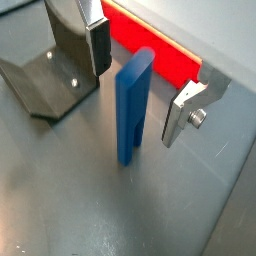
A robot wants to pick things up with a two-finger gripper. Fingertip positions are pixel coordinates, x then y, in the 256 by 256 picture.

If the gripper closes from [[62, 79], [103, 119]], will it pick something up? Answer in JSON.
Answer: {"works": false, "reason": "finger_hits_object"}

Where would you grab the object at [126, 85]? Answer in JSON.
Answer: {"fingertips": [[106, 81], [168, 115]]}

